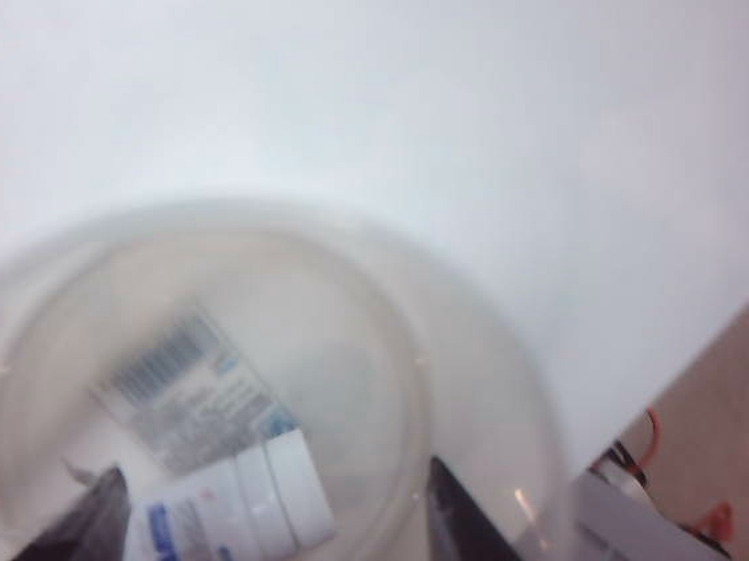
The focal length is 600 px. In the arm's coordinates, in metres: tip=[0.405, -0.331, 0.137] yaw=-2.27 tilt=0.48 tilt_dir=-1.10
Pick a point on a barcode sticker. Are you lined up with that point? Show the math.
Barcode sticker: pixel (188, 395)
Where the gripper would land: (242, 342)
Gap right in the image ≈ -0.016 m
Gap up in the image ≈ -0.017 m
Image right, in the arm's axes = (cos(yaw), sin(yaw)) = (cos(-2.27), sin(-2.27)) = (-0.644, -0.765)
Image up, in the arm's axes = (-sin(yaw), cos(yaw)) = (0.765, -0.644)
Move = gap right · image right + gap up · image up = -0.016 · (-0.644, -0.765) + (-0.017) · (0.765, -0.644) = (-0.003, 0.023) m
New position = tip + move = (0.405, -0.331) + (-0.003, 0.023) = (0.402, -0.308) m
Length of the move = √((-0.003)² + 0.023²) = 0.023 m
Lined up (within 0.02 m)? 0.023 ≥ 0.02, so no
